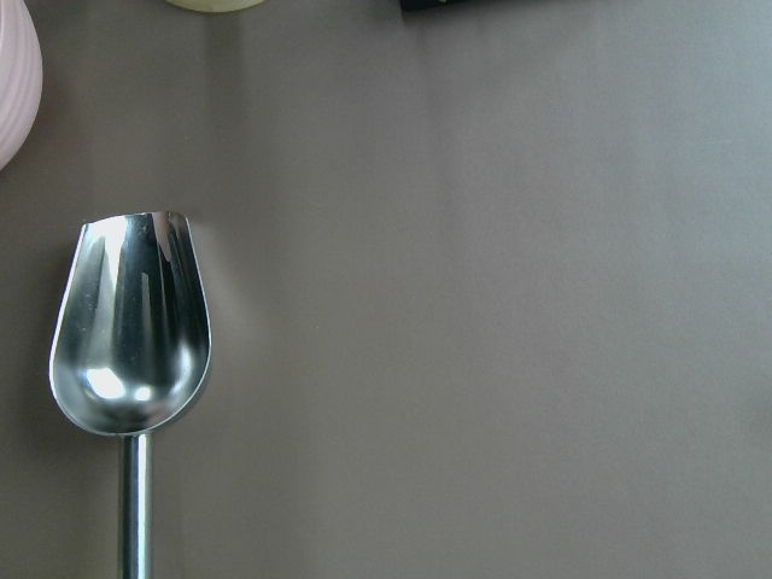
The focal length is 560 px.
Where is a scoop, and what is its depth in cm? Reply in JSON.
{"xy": [130, 325], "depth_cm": 36.3}
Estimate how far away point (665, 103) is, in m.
0.392
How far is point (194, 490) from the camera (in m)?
0.367
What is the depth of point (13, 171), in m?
0.389
